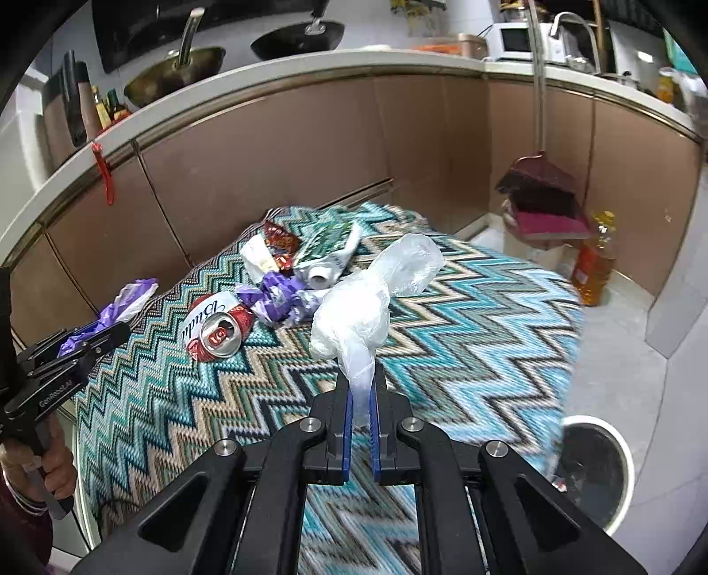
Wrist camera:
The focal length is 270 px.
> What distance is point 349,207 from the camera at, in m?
0.689
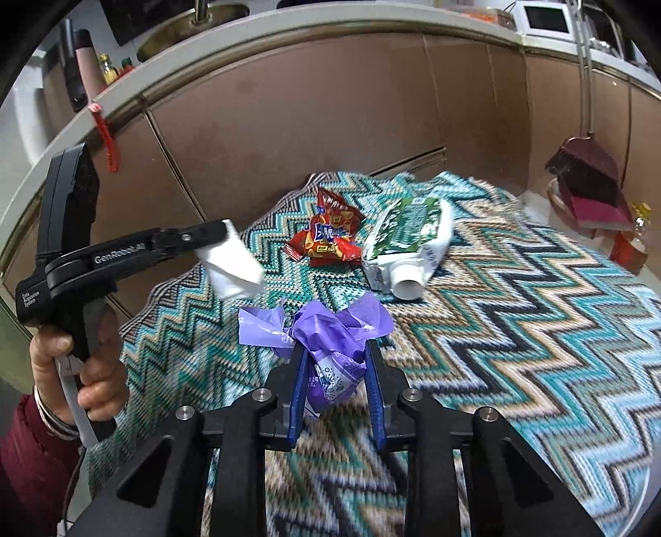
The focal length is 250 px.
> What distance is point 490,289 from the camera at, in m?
0.183
